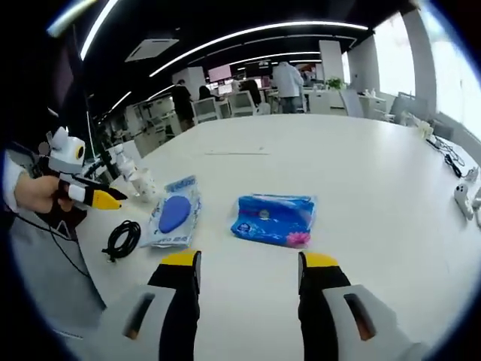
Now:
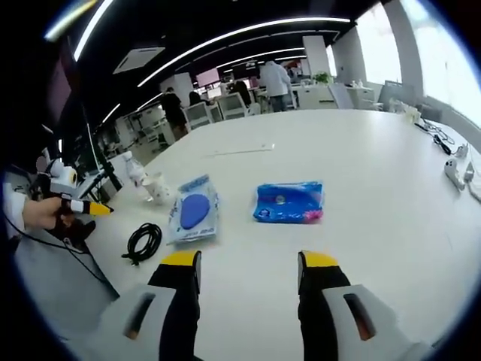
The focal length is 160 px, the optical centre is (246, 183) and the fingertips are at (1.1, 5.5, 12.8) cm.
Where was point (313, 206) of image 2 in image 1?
[301, 227]
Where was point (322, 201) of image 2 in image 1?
[312, 223]
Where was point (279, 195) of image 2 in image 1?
[264, 210]
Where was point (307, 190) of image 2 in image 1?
[295, 207]
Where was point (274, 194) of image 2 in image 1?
[258, 208]
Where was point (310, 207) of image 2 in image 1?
[297, 228]
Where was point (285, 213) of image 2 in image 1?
[267, 232]
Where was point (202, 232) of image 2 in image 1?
[175, 239]
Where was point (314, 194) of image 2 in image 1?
[303, 213]
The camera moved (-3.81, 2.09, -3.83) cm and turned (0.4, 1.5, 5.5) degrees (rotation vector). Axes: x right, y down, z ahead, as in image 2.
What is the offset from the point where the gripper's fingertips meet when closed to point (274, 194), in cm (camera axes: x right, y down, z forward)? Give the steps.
Same point in image 1: (258, 208)
Lens distortion: small
With the camera's turn undone = (258, 208) rotated by (-0.4, -1.5, -5.5) degrees = (256, 208)
Disparity in x = 256 - 274 = -18 px
Pixels from centre = 256 - 246 = 10 px
Depth = (focal length * move right - pixels from centre * move ahead) / disparity = (160 * (-3.81) - 10 * (-3.83)) / (-18) = (-609.6 - (-38.3)) / (-18) = -571.3 / (-18) = 31.7 cm
Right of the camera ≈ 5.7 cm
Down from the camera ≈ 2.1 cm
From the fingertips = (right, down, depth) - fingertips = (5.7, 2.1, 31.7) - (1.1, 5.5, 12.8) = (4.6, -3.4, 18.9) cm
Between the fingers? no
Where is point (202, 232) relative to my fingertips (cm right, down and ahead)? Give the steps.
Same point in image 1: (175, 239)
Lens distortion: too large to triangulate
Depth ≈ 28.2 cm
Right of the camera ≈ -8.3 cm
Down from the camera ≈ 9.0 cm
From the fingertips = (right, down, depth) - fingertips = (-8.3, 9.0, 28.2) - (1.1, 5.5, 12.8) = (-9.4, 3.5, 15.4) cm
Between the fingers? no
